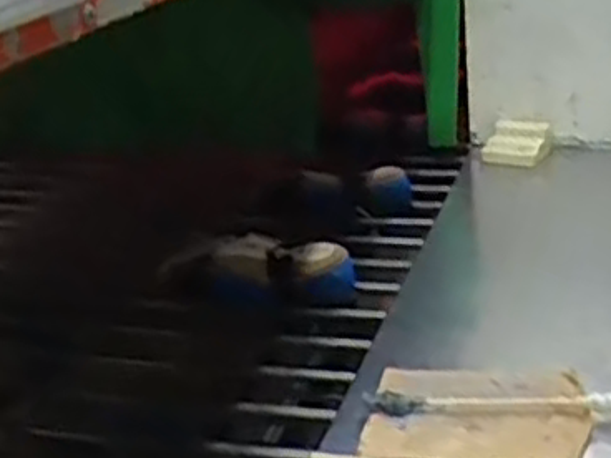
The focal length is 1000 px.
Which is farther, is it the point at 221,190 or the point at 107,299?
the point at 221,190

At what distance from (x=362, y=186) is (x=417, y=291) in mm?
220

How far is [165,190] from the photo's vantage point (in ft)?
4.745

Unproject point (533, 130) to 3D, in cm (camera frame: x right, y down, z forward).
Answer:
(31.8, -13.7, 138.1)

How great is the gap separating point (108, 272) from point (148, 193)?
10.04 inches

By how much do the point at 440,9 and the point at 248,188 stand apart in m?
0.381

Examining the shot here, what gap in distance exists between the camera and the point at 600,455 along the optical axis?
2.514 feet

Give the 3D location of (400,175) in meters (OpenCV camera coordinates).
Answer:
(0.135, -0.076, 1.417)

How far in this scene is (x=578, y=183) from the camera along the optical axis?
136.9cm

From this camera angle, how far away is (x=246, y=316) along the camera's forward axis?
1131 mm

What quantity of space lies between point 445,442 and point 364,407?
0.268 feet

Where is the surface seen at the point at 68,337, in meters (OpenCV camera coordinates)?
(-0.273, 0.125, 1.179)

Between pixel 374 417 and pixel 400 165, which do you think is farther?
pixel 400 165

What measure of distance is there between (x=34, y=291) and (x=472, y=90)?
0.709 m

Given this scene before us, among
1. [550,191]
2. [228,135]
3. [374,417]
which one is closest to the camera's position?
[374,417]

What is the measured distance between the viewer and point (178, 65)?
148.9cm

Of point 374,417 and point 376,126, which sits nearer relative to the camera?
point 374,417

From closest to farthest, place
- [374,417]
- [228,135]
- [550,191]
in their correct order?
[374,417] < [550,191] < [228,135]

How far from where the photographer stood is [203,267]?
45.65 inches

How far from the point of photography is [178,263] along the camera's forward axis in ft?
3.855

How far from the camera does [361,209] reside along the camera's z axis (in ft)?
4.415

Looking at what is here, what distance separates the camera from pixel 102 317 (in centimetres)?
117.8

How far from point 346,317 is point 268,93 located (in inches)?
23.34
